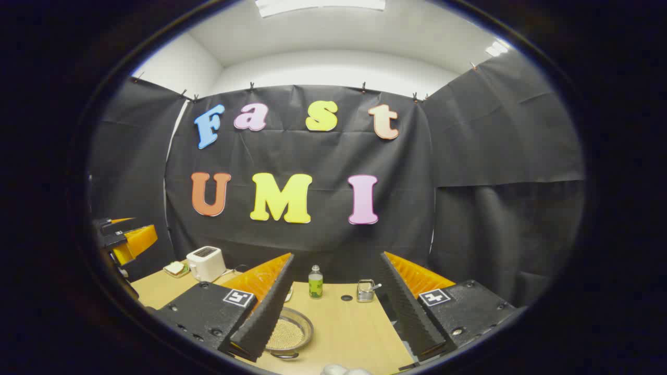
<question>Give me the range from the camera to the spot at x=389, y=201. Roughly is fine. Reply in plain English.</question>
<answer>Close to 92 centimeters.</answer>
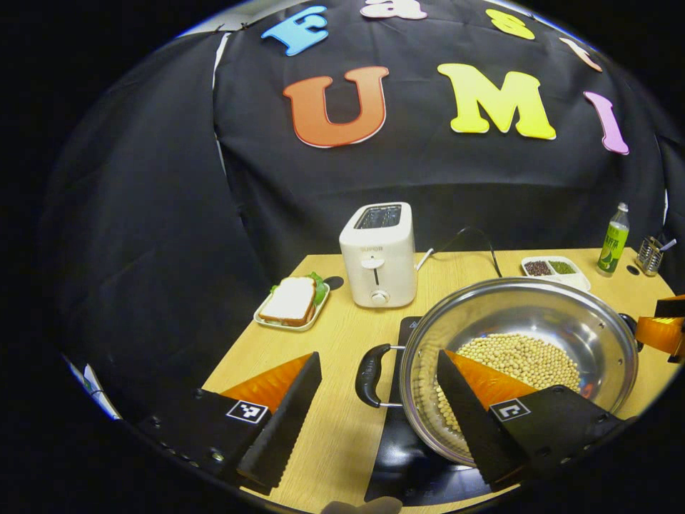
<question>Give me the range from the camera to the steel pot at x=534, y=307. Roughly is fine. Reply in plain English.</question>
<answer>Close to 21 centimeters.</answer>
